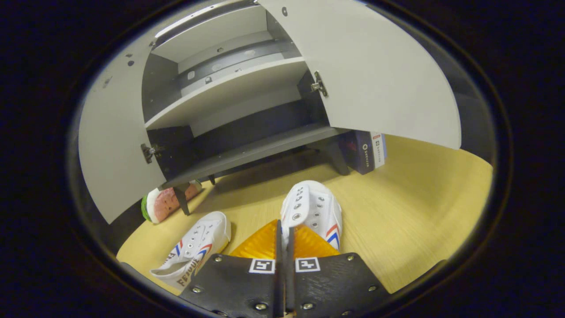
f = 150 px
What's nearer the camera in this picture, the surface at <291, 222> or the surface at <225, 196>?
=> Should be the surface at <291, 222>.
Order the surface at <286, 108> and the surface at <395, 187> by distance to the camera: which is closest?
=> Looks like the surface at <395, 187>.
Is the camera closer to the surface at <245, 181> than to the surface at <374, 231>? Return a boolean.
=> False
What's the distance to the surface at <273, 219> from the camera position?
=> Close to 10 inches.
